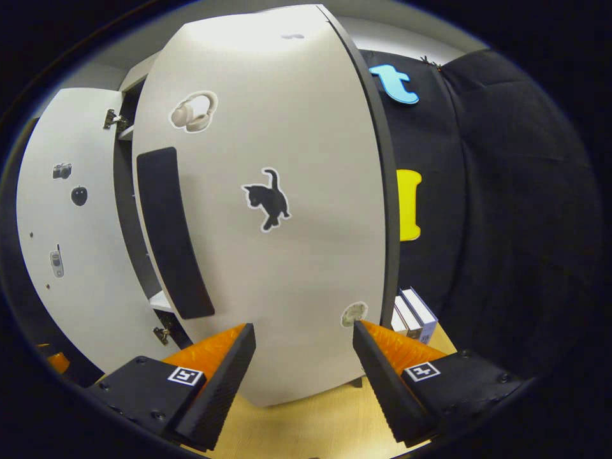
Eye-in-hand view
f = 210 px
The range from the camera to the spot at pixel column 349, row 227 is 21.6 cm.
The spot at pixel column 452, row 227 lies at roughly 66.3 cm from the camera.
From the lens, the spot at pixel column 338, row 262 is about 22.2 cm away.
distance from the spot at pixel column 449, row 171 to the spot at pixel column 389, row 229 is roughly 66.5 cm
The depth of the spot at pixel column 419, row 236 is 66.3 cm.
